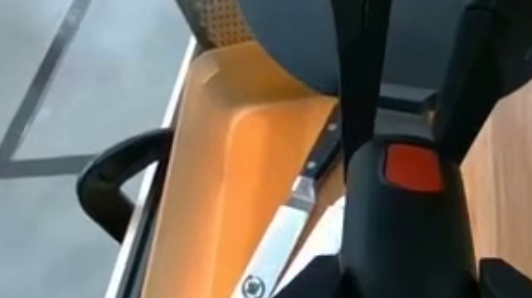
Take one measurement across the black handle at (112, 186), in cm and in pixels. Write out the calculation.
True span ≈ 8.2 cm
Edge pixels: (94, 219), (142, 134)
Apparent span = √((142 - 94)² + (219 - 134)²) = 98 px
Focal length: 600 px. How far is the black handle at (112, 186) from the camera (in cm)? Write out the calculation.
Distance from the camera = focal length × true span / apparent span = 600 × 8.2 / 98 = 50.2 cm
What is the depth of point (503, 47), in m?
0.145
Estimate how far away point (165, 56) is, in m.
2.020
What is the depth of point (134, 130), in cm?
184.7
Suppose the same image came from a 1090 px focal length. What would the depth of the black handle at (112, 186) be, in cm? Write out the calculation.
Distance from the camera = focal length × true span / apparent span = 1090 × 8.2 / 98 = 91.2 cm
